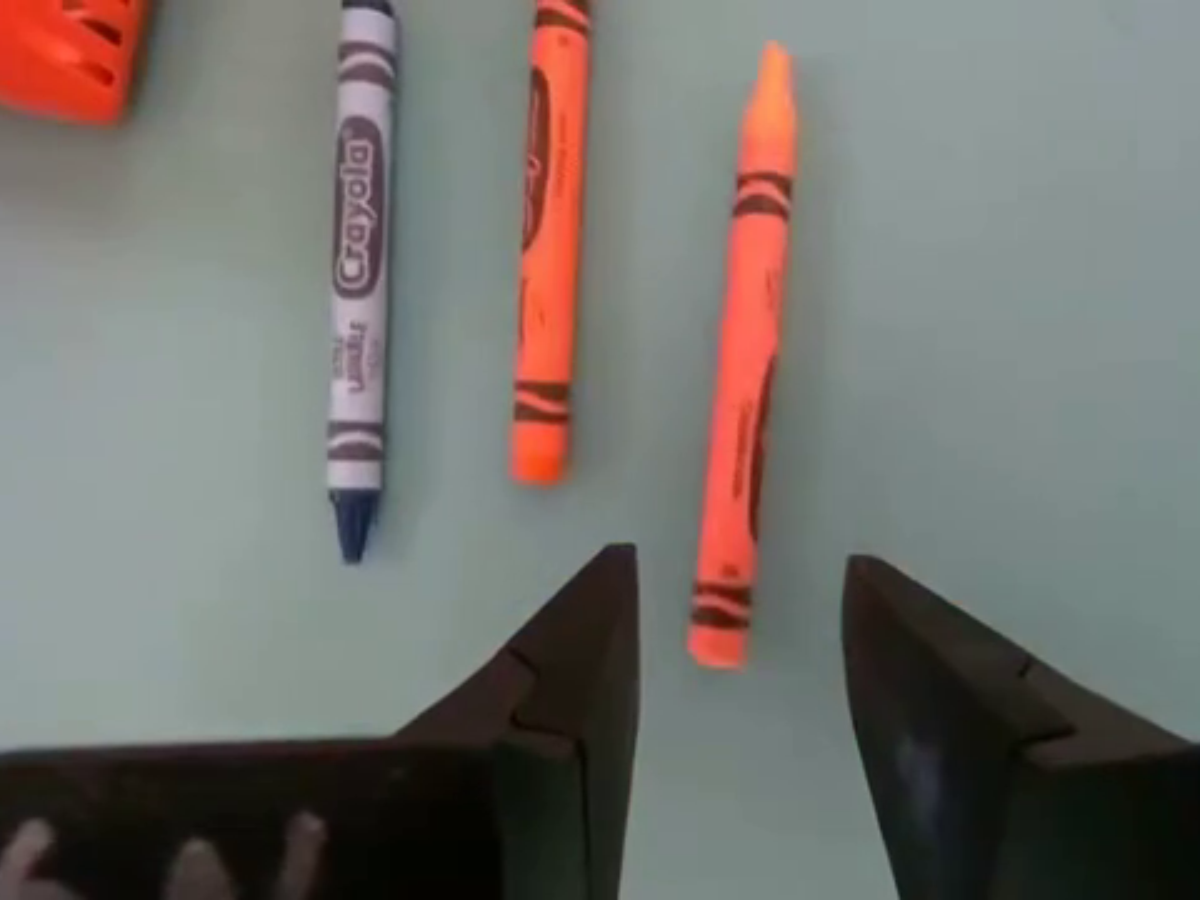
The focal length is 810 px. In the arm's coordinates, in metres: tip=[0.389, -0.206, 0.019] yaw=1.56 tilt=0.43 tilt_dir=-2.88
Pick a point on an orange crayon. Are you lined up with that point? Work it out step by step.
Orange crayon: at (738, 376)
Spot straight below the gripper: (739, 583)
Error right in the image ≈ 0.000 m
Error up in the image ≈ 0.031 m
Image right, in the arm's axes = (cos(yaw), sin(yaw)) = (cos(1.56), sin(1.56)) = (0.011, 1.000)
Image up, in the arm's axes = (-sin(yaw), cos(yaw)) = (-1.000, 0.011)
Move = error right × image right + error up × image up = 0.000 × (0.011, 1.000) + 0.031 × (-1.000, 0.011) = (-0.031, 0.000) m
Goal = tip + move = (0.389, -0.206) + (-0.031, 0.000) = (0.358, -0.206) m
Distance to move = √((-0.031)² + 0.000²) = 0.031 m
Lined up (within 0.02 m)? 0.031 ≥ 0.02, so no
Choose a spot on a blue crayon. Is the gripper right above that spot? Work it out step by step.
Blue crayon: at (358, 263)
Spot straight below the gripper: (739, 583)
Error right in the image ≈ -0.062 m
Error up in the image ≈ 0.050 m
Image right, in the arm's axes = (cos(yaw), sin(yaw)) = (cos(1.56), sin(1.56)) = (0.011, 1.000)
Image up, in the arm's axes = (-sin(yaw), cos(yaw)) = (-1.000, 0.011)
Move = error right × image right + error up × image up = -0.062 × (0.011, 1.000) + 0.050 × (-1.000, 0.011) = (-0.051, -0.061) m
Goal = tip + move = (0.389, -0.206) + (-0.051, -0.061) = (0.338, -0.267) m
Distance to move = √((-0.051)² + (-0.061)²) = 0.080 m
Lined up (within 0.02 m)? 0.080 ≥ 0.02, so no
